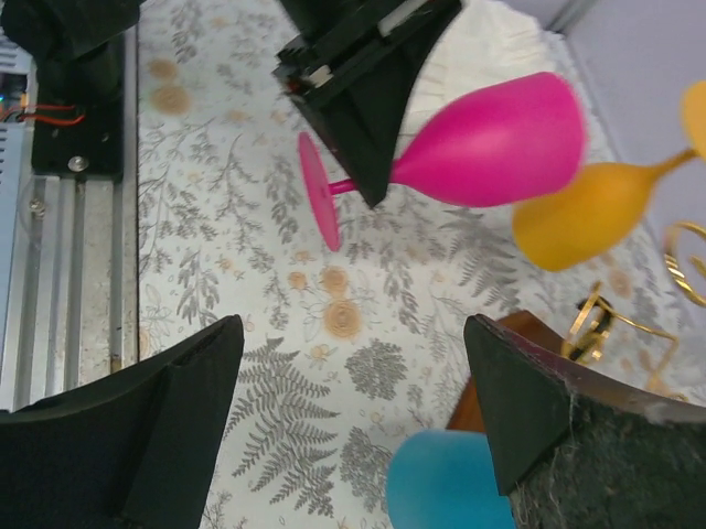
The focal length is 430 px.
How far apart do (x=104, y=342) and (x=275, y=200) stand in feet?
0.670

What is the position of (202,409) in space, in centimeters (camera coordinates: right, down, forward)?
(-4.0, 3.6, 11.0)

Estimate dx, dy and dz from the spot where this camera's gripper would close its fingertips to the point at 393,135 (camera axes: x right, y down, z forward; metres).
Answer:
(0.022, -0.097, 0.102)

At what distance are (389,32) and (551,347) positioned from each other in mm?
403

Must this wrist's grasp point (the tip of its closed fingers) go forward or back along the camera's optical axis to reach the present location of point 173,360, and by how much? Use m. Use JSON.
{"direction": "back", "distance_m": 0.048}

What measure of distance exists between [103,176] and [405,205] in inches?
12.20

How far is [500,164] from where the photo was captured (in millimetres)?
258

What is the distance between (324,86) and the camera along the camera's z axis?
214 mm

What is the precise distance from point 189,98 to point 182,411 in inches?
17.30

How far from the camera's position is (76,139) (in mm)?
388

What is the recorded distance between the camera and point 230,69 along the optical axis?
489mm

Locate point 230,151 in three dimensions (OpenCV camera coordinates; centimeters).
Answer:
(-13.3, -12.3, 45.0)

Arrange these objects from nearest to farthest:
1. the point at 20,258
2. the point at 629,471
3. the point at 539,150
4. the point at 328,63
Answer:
the point at 629,471 → the point at 328,63 → the point at 539,150 → the point at 20,258

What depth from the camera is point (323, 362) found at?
0.402 m

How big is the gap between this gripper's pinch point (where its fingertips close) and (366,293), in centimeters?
29.5

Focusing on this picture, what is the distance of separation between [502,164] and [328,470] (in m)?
0.282

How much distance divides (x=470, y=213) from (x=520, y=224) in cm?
14.8

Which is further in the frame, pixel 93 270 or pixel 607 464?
pixel 93 270

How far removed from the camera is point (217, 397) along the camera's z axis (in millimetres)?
122

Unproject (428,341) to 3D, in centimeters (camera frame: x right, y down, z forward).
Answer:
(7.4, 7.4, 44.9)

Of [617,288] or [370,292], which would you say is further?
[617,288]

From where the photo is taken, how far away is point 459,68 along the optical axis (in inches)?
22.13

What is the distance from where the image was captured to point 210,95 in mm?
467

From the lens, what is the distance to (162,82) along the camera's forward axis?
45.2 centimetres

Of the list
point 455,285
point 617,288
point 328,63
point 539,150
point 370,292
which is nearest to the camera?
point 328,63

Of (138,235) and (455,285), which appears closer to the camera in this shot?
(138,235)

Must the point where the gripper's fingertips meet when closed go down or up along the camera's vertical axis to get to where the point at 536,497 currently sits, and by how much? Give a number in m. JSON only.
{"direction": "down", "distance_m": 0.031}
